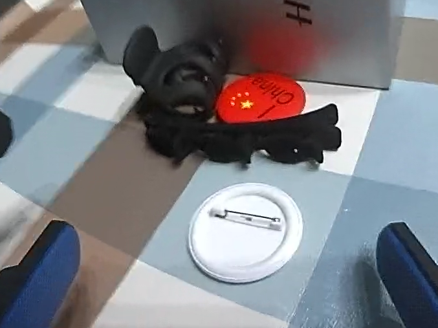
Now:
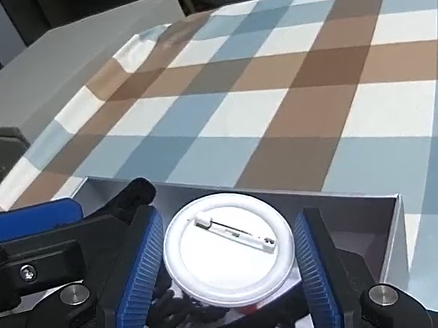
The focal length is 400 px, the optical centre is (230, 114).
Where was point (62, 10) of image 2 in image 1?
out of view
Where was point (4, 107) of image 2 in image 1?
out of view
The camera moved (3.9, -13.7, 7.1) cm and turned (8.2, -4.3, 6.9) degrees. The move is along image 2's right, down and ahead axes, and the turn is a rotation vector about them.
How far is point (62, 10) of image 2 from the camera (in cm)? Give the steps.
Match in image 1: out of view, so can't triangulate
Estimated depth ≈ 236.7 cm
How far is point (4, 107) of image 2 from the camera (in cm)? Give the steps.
Match in image 1: out of view, so can't triangulate
Estimated depth ≈ 51.9 cm
